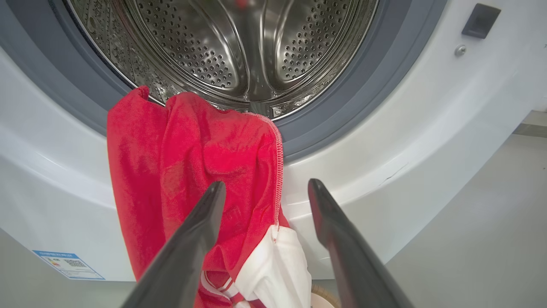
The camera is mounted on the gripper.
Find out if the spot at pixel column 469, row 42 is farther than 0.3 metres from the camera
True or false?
False
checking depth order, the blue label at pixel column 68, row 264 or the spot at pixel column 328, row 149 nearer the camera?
The spot at pixel column 328, row 149
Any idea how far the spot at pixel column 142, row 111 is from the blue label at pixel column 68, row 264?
Roughly 0.336 metres
